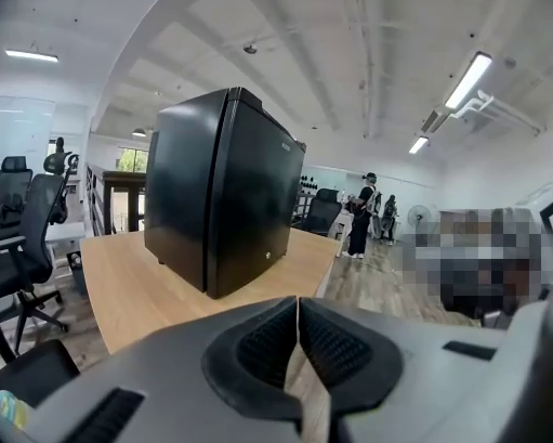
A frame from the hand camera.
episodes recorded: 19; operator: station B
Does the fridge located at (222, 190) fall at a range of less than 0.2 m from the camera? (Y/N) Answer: N
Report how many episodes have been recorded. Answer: 19 episodes
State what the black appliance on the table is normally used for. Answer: Keeping food and drinks cold
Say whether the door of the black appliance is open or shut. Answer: Shut
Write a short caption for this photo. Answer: Black mini fridge on a wooden table
